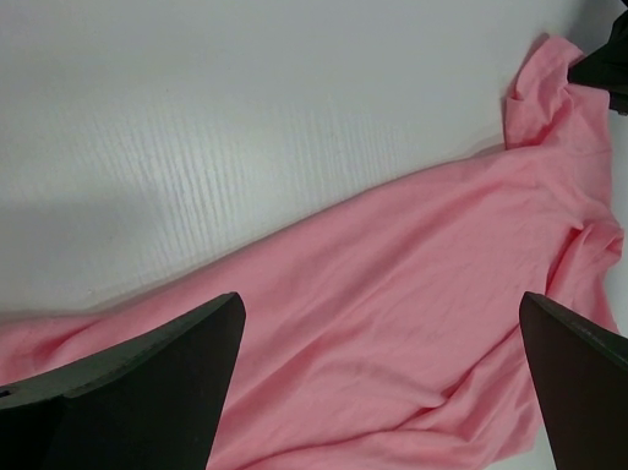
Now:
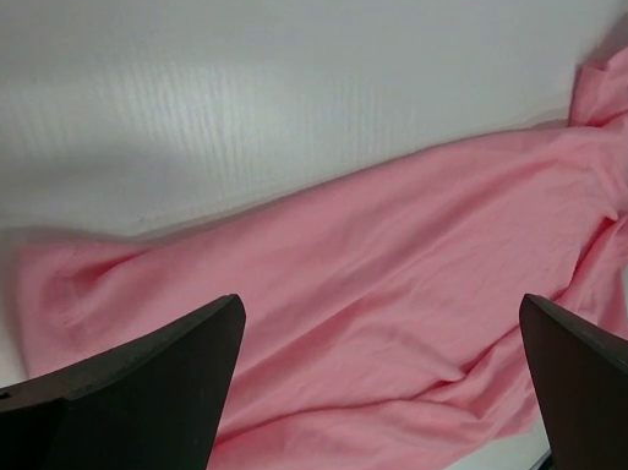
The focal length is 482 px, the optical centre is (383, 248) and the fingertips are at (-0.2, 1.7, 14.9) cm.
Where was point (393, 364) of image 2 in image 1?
[367, 397]
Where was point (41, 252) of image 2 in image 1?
out of view
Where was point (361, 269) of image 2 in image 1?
[314, 311]
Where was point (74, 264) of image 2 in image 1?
[30, 342]
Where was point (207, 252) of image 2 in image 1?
[155, 316]
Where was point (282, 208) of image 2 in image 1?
[226, 265]
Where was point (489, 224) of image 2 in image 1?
[443, 252]
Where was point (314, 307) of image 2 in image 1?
[271, 353]
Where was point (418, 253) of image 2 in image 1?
[371, 289]
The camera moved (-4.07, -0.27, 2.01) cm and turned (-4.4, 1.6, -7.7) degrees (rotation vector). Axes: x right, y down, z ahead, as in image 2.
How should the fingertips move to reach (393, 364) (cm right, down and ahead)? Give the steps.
In image 1: (367, 397)
Lens distortion: small
Without the rotation = (367, 397) rotated by (4.4, -1.6, 7.7) degrees = (337, 353)
Parallax in x = 337 - 393 = -56 px
Pixels from centre = 337 - 383 = -46 px
Depth = (focal length * move right - pixels from centre * move ahead) / parallax = (482 * (-4.07) - (-46) * 2.01) / (-56) = (-1961.74 - (-92.46)) / (-56) = -1869.28 / (-56) = 33.4 cm
Right of the camera = (x - centre x) * depth / focal length = (393 - 383) * 33.4 / 482 = 0.7 cm
Down from the camera = (y - centre y) * depth / focal length = (364 - 248) * 33.4 / 482 = 8.0 cm
Offset = (right, down, depth) - fingertips = (0.7, 8.0, 33.4) - (-0.2, 1.7, 14.9) = (0.9, 6.3, 18.5) cm
Would the fingertips close on that exact spot? no
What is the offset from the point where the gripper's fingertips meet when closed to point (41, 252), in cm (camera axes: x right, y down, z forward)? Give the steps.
In image 1: out of view, so can't triangulate
Depth ~ 16.5 cm
Right of the camera ~ -11.9 cm
Down from the camera ~ 0.1 cm
Offset = (right, down, depth) - fingertips = (-11.9, 0.1, 16.5) - (-0.2, 1.7, 14.9) = (-11.7, -1.6, 1.6) cm
Would the fingertips close on that exact spot? no
